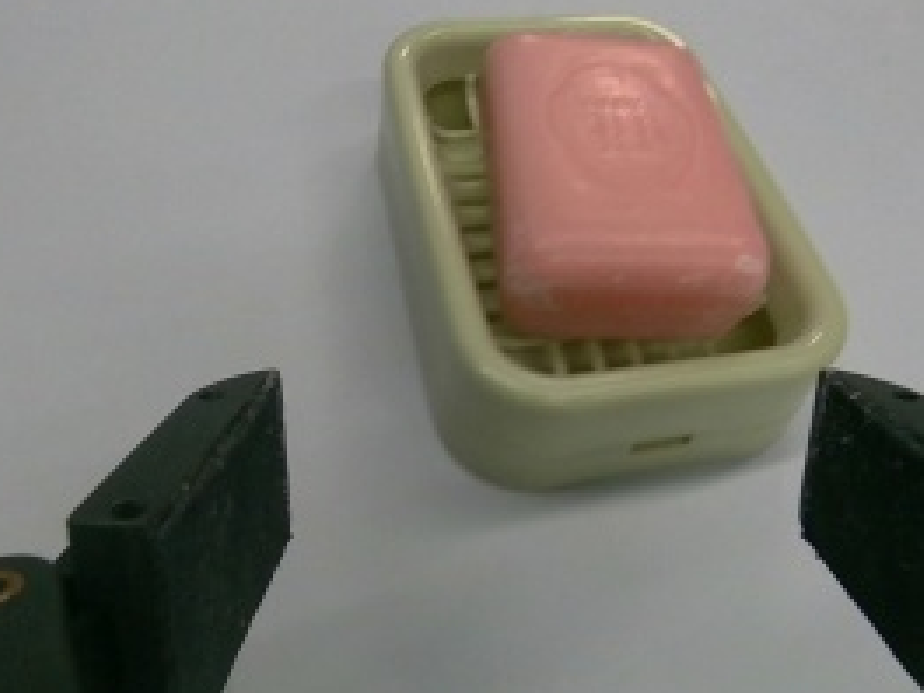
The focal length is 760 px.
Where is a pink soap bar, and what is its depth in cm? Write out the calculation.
Pixel: (617, 180)
Endpoints: (495, 185), (750, 185)
Span in the image = 750 - 495 = 255 px
Physical span ≈ 5.4 cm
Depth = focal length × physical span / span in the image = 760 × 5.4 / 255 = 16.1 cm
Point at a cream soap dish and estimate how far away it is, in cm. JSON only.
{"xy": [600, 425], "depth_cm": 14.6}
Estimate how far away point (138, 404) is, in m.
0.17
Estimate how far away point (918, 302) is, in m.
0.20
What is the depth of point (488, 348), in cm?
14.4
